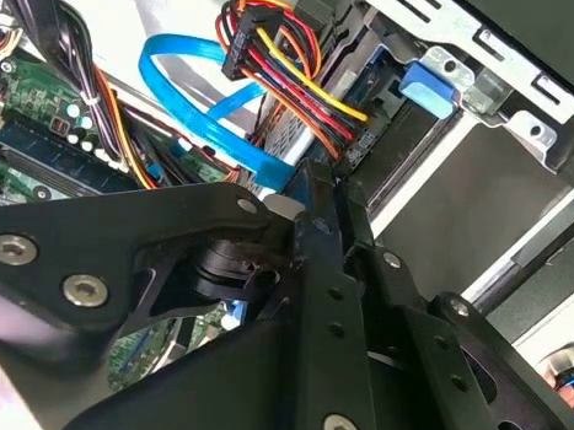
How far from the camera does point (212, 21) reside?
0.289 metres

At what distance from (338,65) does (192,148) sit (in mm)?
111

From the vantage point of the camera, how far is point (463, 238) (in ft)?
0.703

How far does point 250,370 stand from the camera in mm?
78

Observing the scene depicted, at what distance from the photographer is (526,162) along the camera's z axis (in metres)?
0.197

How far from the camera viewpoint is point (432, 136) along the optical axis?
0.528 ft

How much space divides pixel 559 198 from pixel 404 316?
3.45 inches

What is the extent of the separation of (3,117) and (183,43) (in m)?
0.173

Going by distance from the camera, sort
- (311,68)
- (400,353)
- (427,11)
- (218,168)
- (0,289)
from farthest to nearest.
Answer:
(218,168) → (311,68) → (427,11) → (400,353) → (0,289)

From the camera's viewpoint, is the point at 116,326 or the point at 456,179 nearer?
the point at 116,326

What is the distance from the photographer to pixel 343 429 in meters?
0.066

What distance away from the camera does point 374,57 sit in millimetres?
155

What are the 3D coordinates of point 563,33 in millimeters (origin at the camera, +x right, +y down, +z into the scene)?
(70, -46, 122)

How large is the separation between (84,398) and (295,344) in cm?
3.3

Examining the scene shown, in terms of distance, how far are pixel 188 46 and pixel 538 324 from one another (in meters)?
0.164

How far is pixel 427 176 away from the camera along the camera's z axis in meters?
0.165

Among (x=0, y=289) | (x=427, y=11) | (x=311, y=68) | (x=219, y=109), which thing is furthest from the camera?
(x=219, y=109)

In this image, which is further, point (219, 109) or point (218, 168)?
point (218, 168)

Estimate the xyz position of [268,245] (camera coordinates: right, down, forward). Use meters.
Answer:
(-0.004, 0.007, 0.116)

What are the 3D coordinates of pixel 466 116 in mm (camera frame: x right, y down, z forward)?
(57, -31, 154)

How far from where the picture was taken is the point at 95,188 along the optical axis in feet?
0.978

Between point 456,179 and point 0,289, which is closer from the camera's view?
point 0,289
